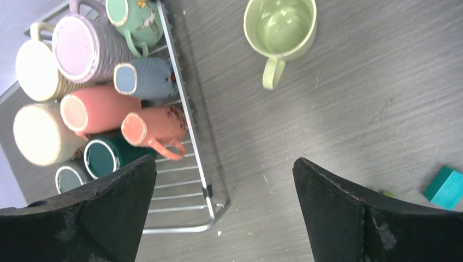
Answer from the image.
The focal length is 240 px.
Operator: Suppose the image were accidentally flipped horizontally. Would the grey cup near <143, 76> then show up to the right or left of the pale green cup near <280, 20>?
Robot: Right.
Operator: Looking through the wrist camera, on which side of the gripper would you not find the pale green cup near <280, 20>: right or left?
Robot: Left.
